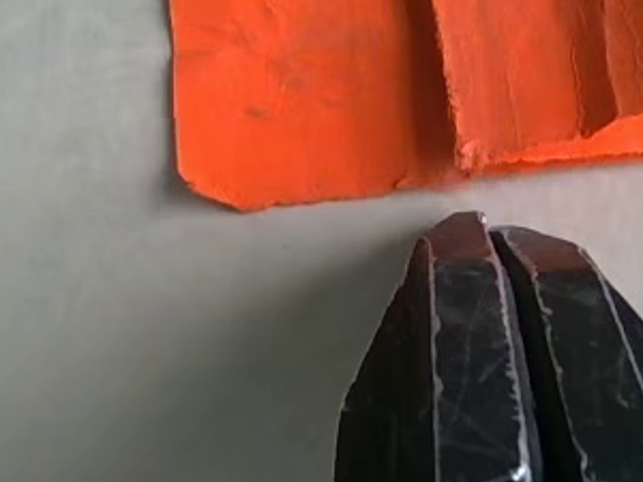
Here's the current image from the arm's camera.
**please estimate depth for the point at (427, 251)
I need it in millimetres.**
89 millimetres

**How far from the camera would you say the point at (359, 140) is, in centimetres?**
11.1 centimetres

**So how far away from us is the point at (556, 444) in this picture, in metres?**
0.063 metres

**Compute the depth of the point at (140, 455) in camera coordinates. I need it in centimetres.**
10.4 centimetres

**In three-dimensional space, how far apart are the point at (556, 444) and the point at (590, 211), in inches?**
1.9 inches

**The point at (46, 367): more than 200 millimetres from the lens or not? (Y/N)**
N

